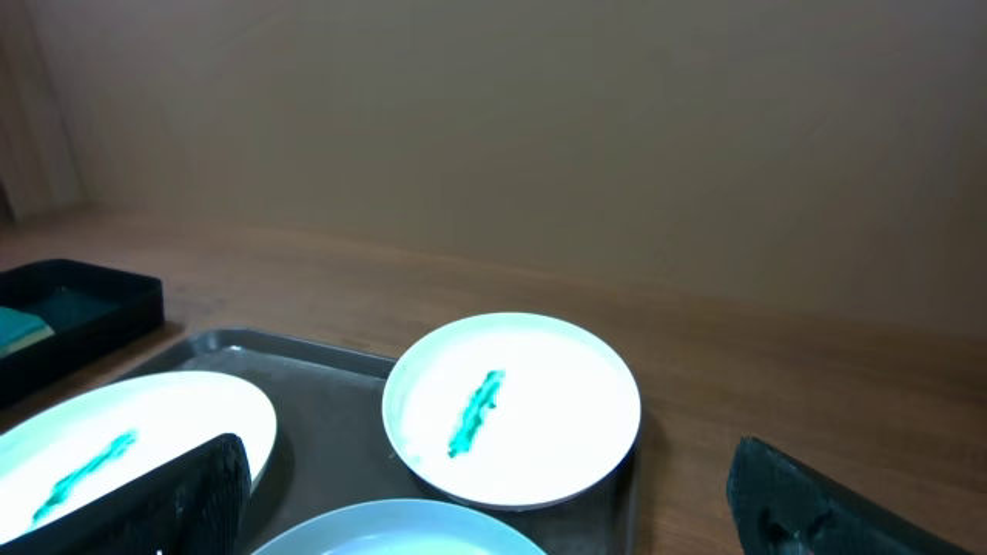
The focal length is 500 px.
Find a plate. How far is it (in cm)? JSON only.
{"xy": [512, 400], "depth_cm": 39.3}
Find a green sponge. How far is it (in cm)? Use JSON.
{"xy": [25, 329], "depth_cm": 43.4}
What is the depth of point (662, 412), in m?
0.402
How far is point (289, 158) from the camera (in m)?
0.720
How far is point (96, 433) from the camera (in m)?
0.357
